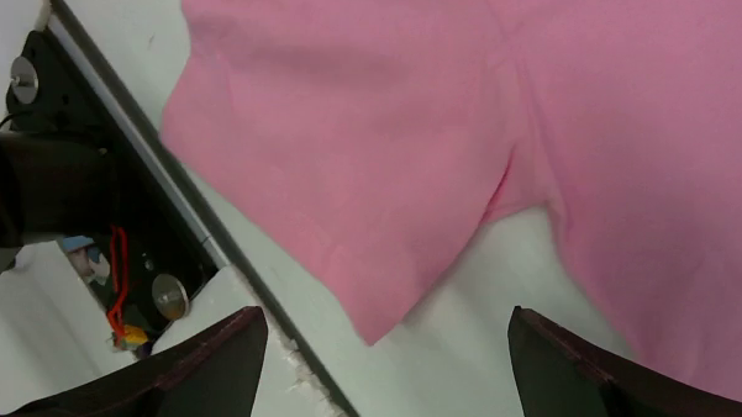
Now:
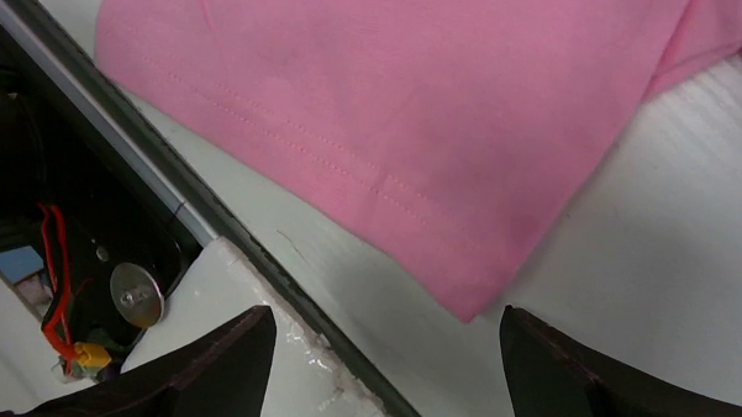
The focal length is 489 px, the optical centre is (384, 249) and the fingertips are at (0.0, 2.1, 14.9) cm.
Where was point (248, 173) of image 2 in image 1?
[252, 226]
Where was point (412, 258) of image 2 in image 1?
[347, 299]
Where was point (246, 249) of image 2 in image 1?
[247, 275]
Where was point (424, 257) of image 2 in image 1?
[354, 299]
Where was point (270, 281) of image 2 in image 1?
[262, 299]
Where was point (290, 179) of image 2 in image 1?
[278, 235]
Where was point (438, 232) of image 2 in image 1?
[364, 285]
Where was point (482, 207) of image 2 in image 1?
[389, 273]
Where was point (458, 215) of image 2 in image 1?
[376, 276]
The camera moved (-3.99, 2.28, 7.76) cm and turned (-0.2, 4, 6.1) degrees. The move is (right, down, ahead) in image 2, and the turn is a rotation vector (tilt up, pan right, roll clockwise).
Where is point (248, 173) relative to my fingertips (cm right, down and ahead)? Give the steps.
Same point in image 1: (252, 226)
Lens distortion: small
Without the rotation = (252, 226) rotated by (0.2, -4, -6.1) degrees = (213, 240)
Shift in y = 240 - 173 = 67 px
Pixels from centre = 240 - 249 = -9 px
Depth = (focal length * move down - pixels from centre * move ahead) / shift = (489 * 2.28 - (-9) * 7.76) / 67 = (1114.92 - (-69.84)) / 67 = 1184.76 / 67 = 17.7 cm
Right of the camera = (x - centre x) * depth / focal length = (248 - 384) * 17.7 / 489 = -4.9 cm
Down from the camera = (y - centre y) * depth / focal length = (173 - 249) * 17.7 / 489 = -2.8 cm
Offset = (right, down, depth) - fingertips = (-4.9, -2.8, 17.7) - (0.0, 2.1, 14.9) = (-4.9, -4.9, 2.8) cm
Would closing now pinch that exact spot? no
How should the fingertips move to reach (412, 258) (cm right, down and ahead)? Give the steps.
Same point in image 1: (347, 299)
Lens distortion: small
Without the rotation = (347, 299) rotated by (0.2, -4, -6.1) degrees = (318, 303)
Shift in x = 318 - 412 = -94 px
Pixels from centre = 318 - 384 = -66 px
Depth = (focal length * move right - pixels from centre * move ahead) / shift = (489 * (-3.99) - (-66) * 7.76) / (-94) = (-1951.11 - (-512.16)) / (-94) = -1438.95 / (-94) = 15.3 cm
Right of the camera = (x - centre x) * depth / focal length = (412 - 384) * 15.3 / 489 = 0.9 cm
Down from the camera = (y - centre y) * depth / focal length = (258 - 249) * 15.3 / 489 = 0.3 cm
Offset = (right, down, depth) - fingertips = (0.9, 0.3, 15.3) - (0.0, 2.1, 14.9) = (0.9, -1.8, 0.4) cm
Would closing now pinch that exact spot? no
